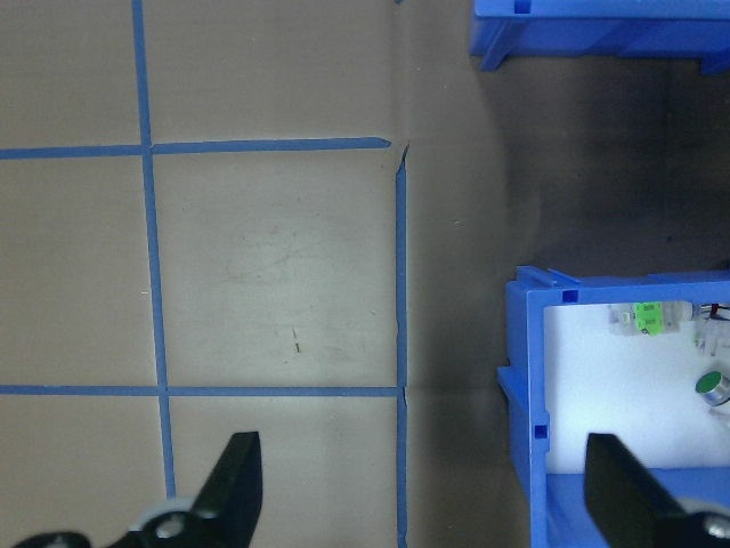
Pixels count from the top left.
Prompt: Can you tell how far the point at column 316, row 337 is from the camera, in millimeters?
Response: Its depth is about 511 millimeters.

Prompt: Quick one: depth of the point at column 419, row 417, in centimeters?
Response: 51.3 centimeters or so.

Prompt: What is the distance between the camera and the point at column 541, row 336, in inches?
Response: 14.3 inches, roughly.

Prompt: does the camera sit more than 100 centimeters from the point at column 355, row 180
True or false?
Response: False

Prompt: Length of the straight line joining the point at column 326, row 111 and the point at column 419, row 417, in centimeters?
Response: Straight line: 30.3 centimeters.

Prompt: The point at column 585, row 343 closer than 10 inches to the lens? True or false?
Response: False

